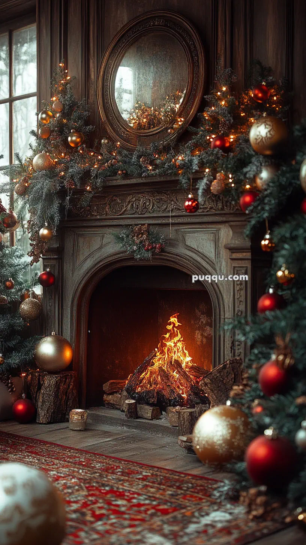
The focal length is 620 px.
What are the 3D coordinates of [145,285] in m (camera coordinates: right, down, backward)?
(-0.06, 0.11, -5.09)

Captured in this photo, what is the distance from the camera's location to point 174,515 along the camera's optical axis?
2.94 metres

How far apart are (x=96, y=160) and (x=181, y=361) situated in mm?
1709

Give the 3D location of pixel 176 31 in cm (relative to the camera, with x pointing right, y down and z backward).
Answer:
(17, -178, -461)

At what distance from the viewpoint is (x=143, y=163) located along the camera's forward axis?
4.55 m

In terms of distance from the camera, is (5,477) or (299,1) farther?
(299,1)

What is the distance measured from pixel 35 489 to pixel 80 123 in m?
3.32

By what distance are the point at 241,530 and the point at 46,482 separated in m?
0.92

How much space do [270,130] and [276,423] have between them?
1665 mm

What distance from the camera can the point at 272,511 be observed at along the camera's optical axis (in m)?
2.85

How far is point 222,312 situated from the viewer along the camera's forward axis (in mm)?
4281

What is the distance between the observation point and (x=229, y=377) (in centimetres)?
393

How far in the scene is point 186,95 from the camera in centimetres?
453

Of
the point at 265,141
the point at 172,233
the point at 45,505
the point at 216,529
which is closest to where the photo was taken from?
the point at 45,505

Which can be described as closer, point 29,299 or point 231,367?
point 231,367

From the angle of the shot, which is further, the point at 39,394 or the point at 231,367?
the point at 39,394

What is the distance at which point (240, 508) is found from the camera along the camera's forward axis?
3023 millimetres

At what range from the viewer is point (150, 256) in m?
4.63

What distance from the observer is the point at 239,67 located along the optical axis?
4.28 m

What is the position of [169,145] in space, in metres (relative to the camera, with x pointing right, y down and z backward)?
(0.12, -0.94, -4.59)

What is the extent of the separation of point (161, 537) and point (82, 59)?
12.7 ft

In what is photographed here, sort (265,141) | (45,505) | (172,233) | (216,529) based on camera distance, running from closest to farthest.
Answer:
(45,505) → (216,529) → (265,141) → (172,233)

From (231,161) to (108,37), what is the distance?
72.6 inches
